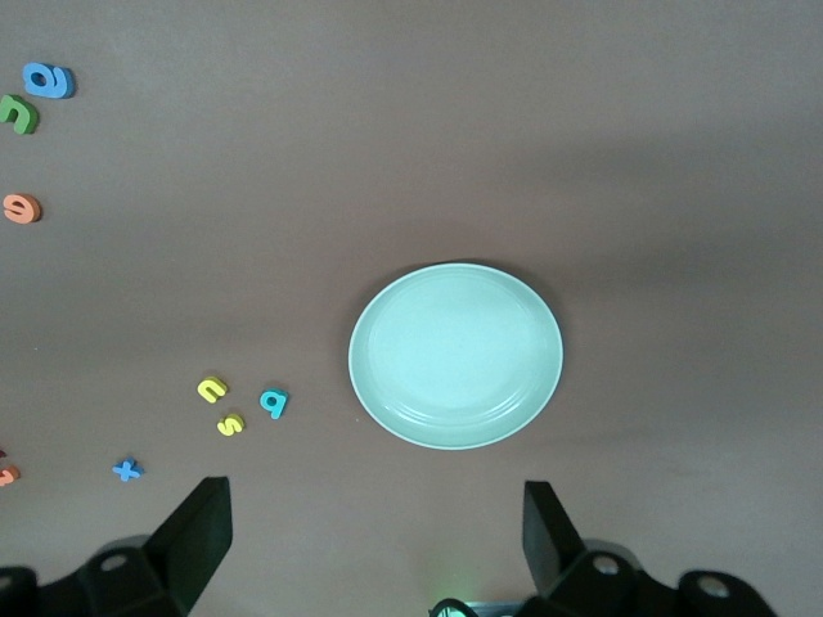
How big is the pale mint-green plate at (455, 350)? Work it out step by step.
Real size ≈ 19.7 cm
Edges: (349, 356), (562, 356)
Apparent size = 562 − 349 = 213 px
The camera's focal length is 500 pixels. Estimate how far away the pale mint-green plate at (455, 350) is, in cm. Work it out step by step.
Distance = focal length × real size ÷ apparent size = 500 × 19.7 ÷ 213 = 46.2 cm
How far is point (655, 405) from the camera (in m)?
0.506
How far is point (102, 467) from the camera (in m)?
0.561
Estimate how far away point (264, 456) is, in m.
0.548
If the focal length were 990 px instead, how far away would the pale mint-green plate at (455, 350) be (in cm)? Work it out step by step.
Distance = focal length × real size ÷ apparent size = 990 × 19.7 ÷ 213 = 91.6 cm
